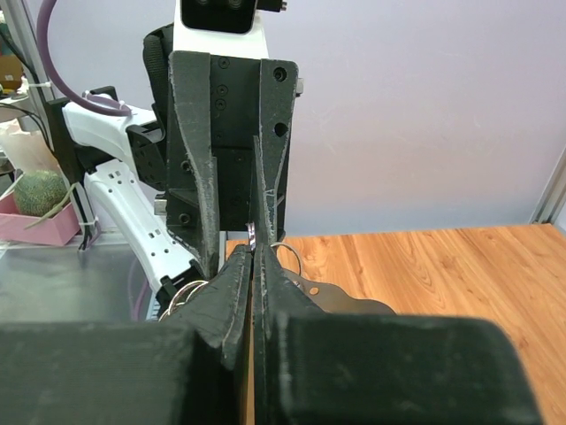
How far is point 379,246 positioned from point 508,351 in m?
0.784

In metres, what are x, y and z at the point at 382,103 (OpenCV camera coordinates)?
(0.186, -0.205, 0.728)

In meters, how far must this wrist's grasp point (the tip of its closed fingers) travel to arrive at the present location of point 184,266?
0.382

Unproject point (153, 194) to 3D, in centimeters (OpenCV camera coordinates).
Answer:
(-19.9, -2.8, 57.0)

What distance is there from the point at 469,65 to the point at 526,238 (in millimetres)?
379

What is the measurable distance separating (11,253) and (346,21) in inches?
31.28

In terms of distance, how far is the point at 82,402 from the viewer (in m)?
0.029

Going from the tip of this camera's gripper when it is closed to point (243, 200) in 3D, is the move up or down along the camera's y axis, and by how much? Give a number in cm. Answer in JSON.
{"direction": "up", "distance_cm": 2.4}

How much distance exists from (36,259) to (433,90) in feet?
2.780

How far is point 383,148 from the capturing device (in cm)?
78.0

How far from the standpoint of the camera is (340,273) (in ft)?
2.391

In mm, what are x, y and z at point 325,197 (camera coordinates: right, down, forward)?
(91, -34, 831)

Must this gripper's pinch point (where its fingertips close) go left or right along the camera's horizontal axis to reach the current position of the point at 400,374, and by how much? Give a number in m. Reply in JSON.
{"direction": "right", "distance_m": 0.028}

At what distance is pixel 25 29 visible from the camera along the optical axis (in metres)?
0.573

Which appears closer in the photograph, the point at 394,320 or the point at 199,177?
the point at 394,320

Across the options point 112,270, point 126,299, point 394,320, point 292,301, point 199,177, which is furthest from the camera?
point 112,270

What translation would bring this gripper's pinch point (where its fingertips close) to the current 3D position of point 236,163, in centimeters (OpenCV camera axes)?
(-0.9, -4.6, 7.3)

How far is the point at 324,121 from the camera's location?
737mm

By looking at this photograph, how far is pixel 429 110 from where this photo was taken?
2.444 ft

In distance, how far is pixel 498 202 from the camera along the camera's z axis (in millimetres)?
884

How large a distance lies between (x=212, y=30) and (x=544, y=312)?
2.321 ft

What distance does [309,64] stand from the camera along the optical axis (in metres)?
0.673

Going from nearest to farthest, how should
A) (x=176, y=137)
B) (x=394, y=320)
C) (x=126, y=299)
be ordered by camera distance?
(x=394, y=320), (x=176, y=137), (x=126, y=299)

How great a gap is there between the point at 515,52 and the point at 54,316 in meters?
0.931

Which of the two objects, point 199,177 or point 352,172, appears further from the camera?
point 352,172

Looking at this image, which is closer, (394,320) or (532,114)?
(394,320)

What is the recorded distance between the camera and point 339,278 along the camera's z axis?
0.720 metres
